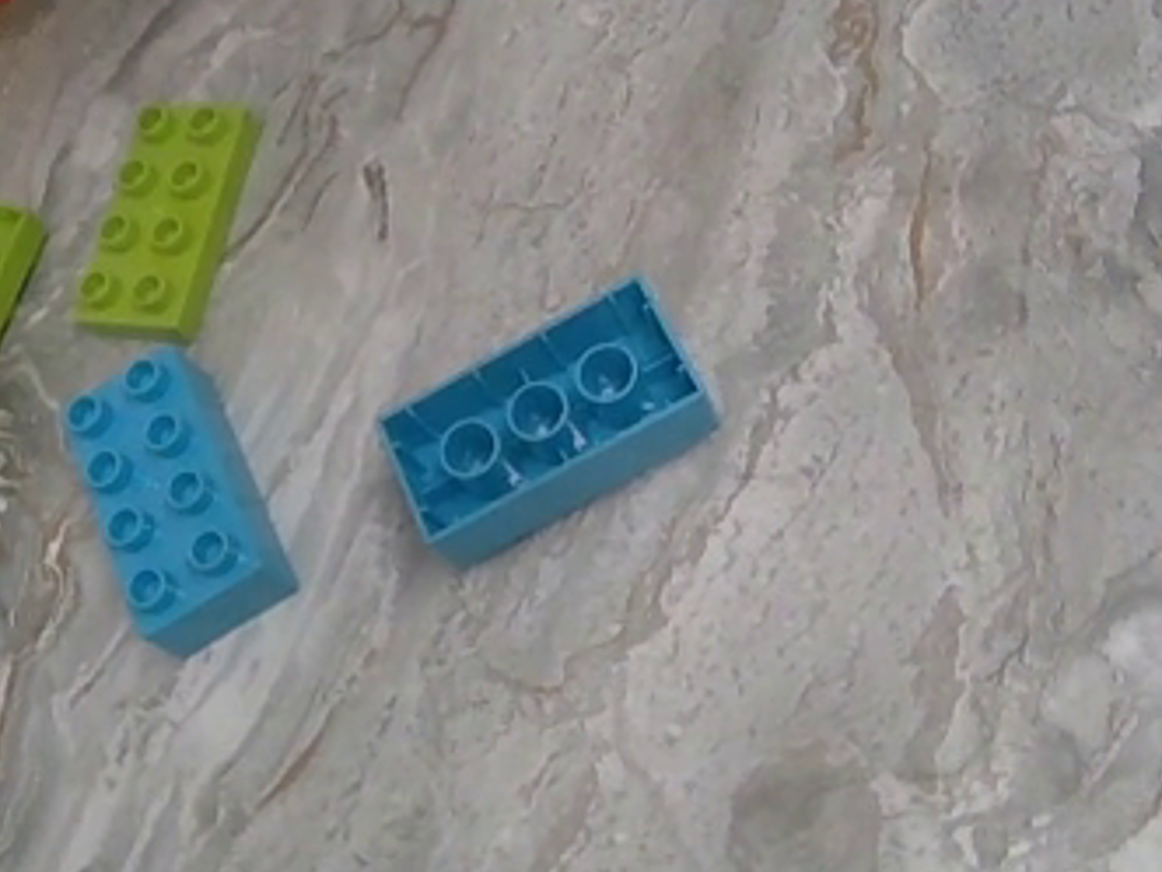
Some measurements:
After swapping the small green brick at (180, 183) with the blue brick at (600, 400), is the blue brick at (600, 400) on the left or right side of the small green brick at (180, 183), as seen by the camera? left
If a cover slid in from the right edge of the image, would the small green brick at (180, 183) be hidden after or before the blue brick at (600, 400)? after
